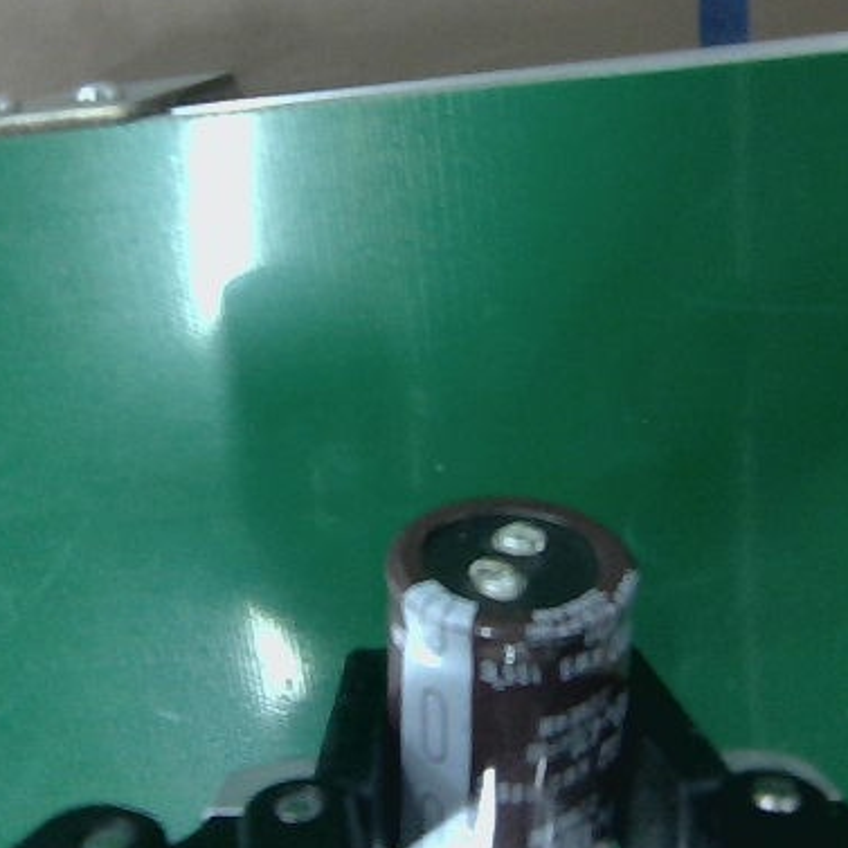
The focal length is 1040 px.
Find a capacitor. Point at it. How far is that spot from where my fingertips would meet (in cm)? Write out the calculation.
Where the fingertips would meet: pixel (491, 710), depth ≈ 16.0 cm
Capacitor: pixel (511, 592), depth ≈ 11.9 cm
Forward = object depth - fingertip depth = 11.9 - 16.0 = -4.1 cm
Right of the fingertips ≈ -0.1 cm
Down from the fingertips ≈ -2.8 cm
Distance = √(forward² + right² + down²) = √((-4.1)² + (-0.1)² + (-2.8)²) = 5.0 cm
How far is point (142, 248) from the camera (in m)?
0.157
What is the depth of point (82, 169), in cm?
15.4
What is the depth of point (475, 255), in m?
0.157
